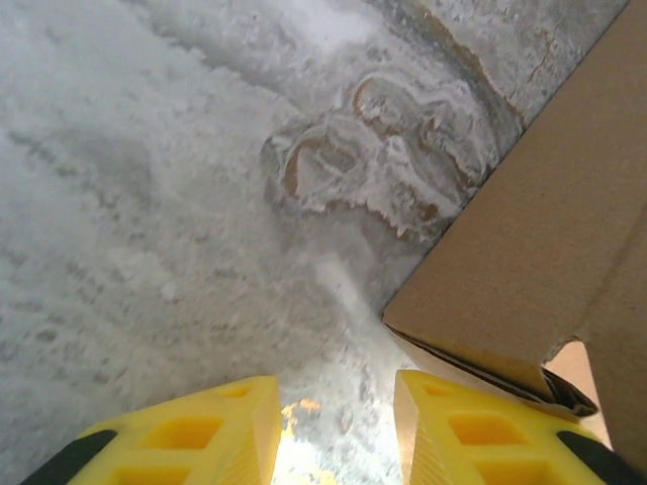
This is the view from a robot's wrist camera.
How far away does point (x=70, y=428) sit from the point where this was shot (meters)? 0.071
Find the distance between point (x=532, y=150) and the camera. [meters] 0.117
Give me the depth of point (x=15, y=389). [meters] 0.066
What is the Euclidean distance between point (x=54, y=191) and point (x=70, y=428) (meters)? 0.043
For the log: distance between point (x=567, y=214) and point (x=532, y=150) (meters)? 0.040
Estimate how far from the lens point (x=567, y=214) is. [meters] 0.084
